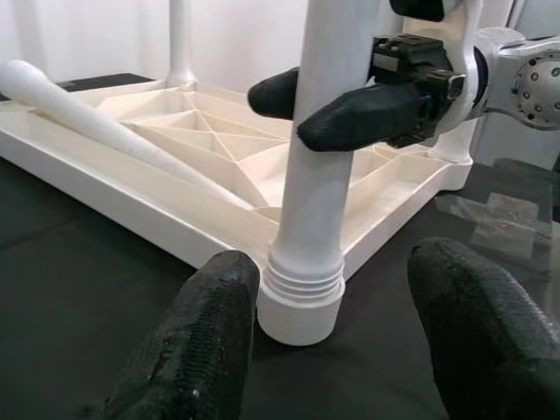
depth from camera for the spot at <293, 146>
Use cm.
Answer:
About 24.0cm from the camera.
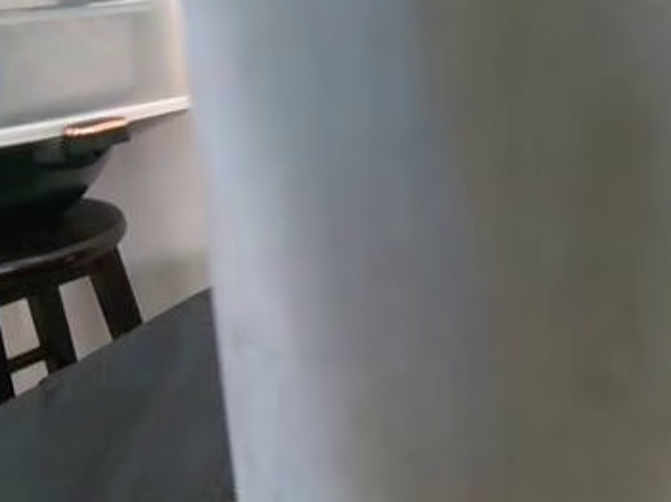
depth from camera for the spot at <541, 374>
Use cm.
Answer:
About 5.1cm from the camera.
